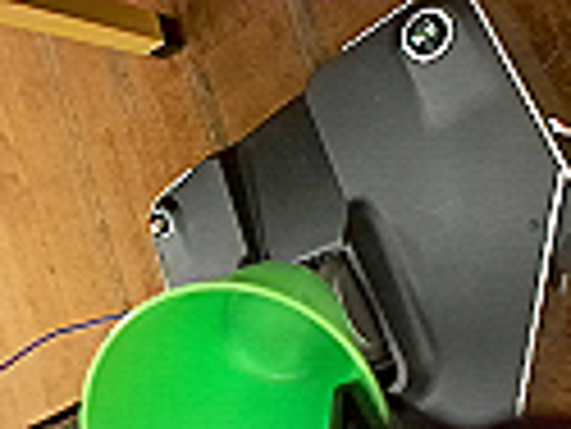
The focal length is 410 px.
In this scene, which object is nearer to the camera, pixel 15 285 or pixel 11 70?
pixel 11 70

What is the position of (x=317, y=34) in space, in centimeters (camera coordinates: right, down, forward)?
(6.4, -35.7, 81.1)

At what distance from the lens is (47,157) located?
1.525 metres

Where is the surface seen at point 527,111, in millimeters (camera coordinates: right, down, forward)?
(233, -99, 385)

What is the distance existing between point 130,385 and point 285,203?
0.492 m

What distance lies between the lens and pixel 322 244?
56.7 centimetres

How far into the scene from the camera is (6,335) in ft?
6.530

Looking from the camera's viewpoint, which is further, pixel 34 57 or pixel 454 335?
pixel 34 57

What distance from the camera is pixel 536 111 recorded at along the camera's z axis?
38.2cm

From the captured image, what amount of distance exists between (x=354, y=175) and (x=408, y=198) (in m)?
0.075

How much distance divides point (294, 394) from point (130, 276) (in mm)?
1254

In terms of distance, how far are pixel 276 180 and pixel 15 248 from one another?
1616 mm

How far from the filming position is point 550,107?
0.422 meters

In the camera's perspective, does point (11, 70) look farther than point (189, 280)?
Yes

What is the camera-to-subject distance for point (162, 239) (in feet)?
2.495

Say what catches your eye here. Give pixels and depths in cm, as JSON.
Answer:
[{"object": "green bowl", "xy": [226, 358], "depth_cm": 16.8}]

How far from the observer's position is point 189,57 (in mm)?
1023

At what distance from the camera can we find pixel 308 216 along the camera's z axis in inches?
23.15
